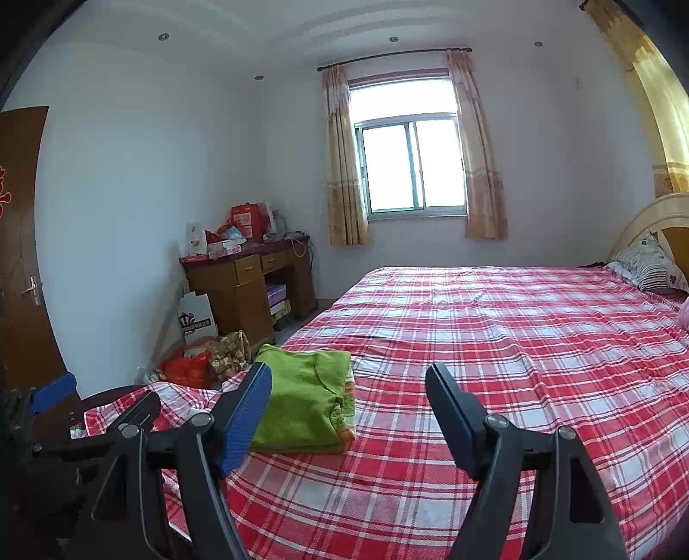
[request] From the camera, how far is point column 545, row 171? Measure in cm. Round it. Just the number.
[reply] 168
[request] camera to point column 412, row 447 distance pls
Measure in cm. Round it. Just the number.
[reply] 34
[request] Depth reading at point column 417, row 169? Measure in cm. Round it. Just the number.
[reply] 219
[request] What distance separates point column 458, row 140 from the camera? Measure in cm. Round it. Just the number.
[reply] 197
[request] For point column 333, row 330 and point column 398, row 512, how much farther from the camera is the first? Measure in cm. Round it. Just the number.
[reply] 55
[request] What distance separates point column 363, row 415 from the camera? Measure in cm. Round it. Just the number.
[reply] 42
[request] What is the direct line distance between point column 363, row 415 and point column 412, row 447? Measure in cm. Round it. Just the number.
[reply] 11
